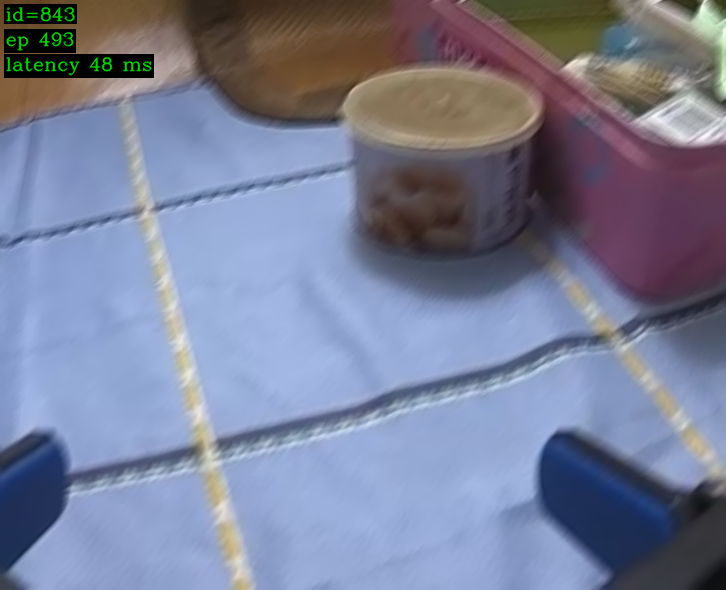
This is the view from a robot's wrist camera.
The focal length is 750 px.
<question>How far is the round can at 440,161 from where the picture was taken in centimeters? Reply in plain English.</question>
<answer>Depth: 27.7 cm.</answer>
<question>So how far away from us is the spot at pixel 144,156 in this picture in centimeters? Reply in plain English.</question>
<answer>Depth: 39.0 cm.</answer>
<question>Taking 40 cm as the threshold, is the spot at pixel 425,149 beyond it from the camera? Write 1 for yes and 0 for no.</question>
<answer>0</answer>
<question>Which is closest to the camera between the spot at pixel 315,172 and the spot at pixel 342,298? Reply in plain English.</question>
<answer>The spot at pixel 342,298 is the nearer one.</answer>
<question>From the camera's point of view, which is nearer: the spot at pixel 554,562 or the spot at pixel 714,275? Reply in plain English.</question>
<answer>The spot at pixel 554,562 is closer to the camera.</answer>
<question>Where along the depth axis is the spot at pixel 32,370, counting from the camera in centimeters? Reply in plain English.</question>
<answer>25.5 cm from the camera.</answer>
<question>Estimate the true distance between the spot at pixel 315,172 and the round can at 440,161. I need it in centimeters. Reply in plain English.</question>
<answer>Roughly 10.2 cm.</answer>
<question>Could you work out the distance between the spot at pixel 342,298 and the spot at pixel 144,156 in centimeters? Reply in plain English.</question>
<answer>roughly 17.0 cm</answer>
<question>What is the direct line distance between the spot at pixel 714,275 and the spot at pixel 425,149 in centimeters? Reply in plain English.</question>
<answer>12.7 cm or so.</answer>
